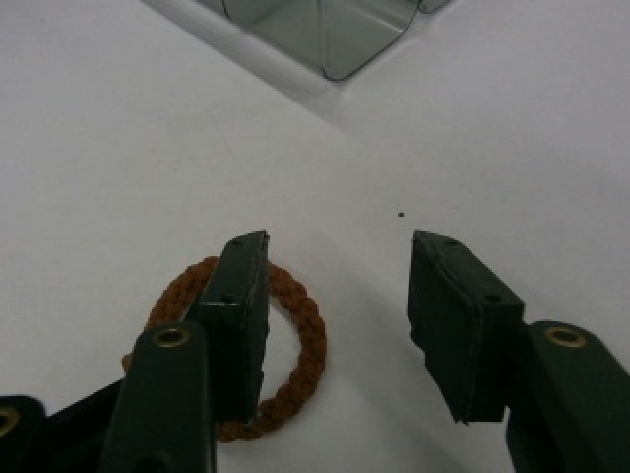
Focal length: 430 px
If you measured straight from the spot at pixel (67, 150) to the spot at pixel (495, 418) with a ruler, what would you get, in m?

Close to 0.175 m.

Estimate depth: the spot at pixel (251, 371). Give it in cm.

I'd say 7.3 cm.

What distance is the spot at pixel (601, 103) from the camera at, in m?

Depth: 0.164 m.

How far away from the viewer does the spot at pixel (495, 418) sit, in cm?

7.4 cm from the camera.

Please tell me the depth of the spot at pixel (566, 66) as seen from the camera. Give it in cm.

It's roughly 17.5 cm from the lens.

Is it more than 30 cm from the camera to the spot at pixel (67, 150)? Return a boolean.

False

